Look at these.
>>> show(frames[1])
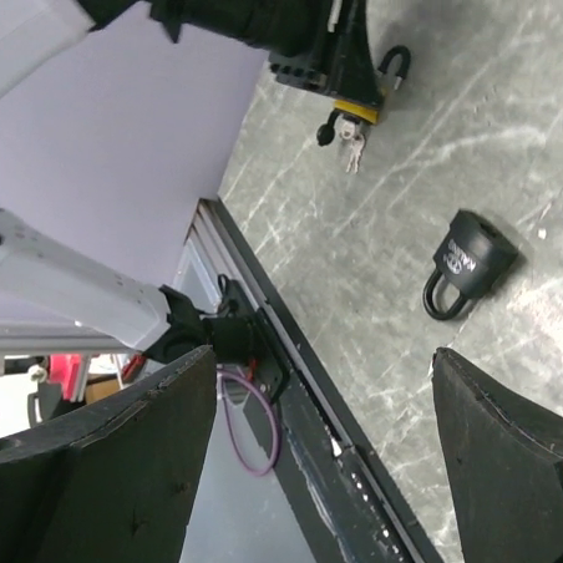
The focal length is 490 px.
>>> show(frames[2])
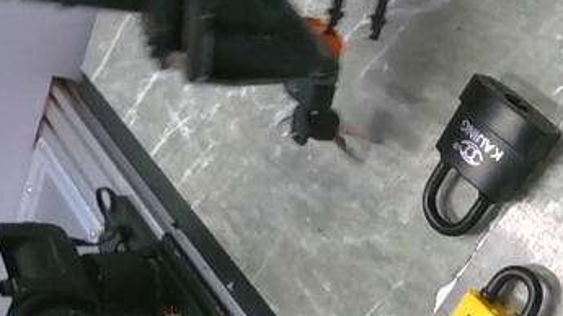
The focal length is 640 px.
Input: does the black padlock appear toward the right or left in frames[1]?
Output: Right
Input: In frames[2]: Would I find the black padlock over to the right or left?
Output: Right
